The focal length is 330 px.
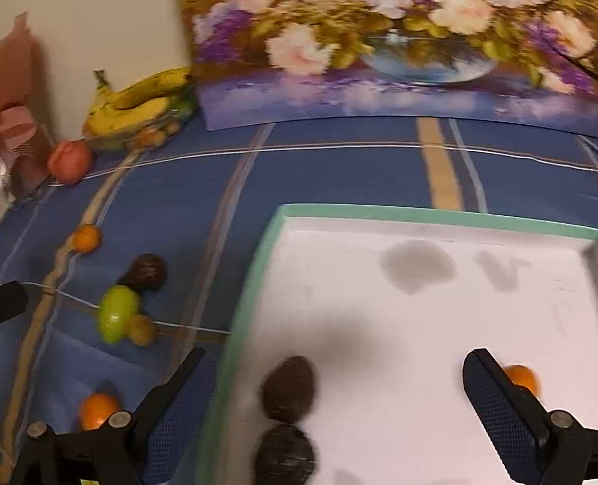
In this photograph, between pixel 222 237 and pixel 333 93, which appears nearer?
pixel 222 237

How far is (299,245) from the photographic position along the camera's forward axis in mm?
268

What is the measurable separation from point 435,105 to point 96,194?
18.73 inches

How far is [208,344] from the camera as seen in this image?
0.756 ft

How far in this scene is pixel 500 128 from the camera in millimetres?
331

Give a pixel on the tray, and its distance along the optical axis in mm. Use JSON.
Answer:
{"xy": [445, 217], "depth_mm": 231}

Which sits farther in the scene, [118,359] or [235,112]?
[235,112]

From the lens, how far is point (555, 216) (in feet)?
0.763

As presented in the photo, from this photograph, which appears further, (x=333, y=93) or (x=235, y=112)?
(x=235, y=112)

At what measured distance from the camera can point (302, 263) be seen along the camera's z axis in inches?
10.08

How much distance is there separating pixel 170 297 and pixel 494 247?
0.276 metres

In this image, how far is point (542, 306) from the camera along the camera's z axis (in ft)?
0.618

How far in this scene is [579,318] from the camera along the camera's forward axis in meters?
0.172

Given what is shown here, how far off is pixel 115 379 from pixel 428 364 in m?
0.244

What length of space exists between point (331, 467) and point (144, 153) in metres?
0.471

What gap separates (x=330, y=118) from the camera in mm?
396

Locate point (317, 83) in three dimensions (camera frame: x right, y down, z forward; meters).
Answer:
(0.018, -0.198, 0.369)

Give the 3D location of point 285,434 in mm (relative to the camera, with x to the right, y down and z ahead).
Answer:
(-10, 104, 155)
